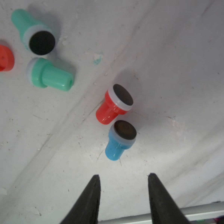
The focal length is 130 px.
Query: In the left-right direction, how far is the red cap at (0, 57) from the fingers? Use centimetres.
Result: Left 13.8 cm.
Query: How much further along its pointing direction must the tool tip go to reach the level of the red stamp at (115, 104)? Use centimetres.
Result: 3.2 cm.
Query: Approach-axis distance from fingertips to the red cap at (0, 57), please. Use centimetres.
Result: 8.4 cm.
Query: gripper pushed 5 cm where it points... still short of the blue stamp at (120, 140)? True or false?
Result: False.
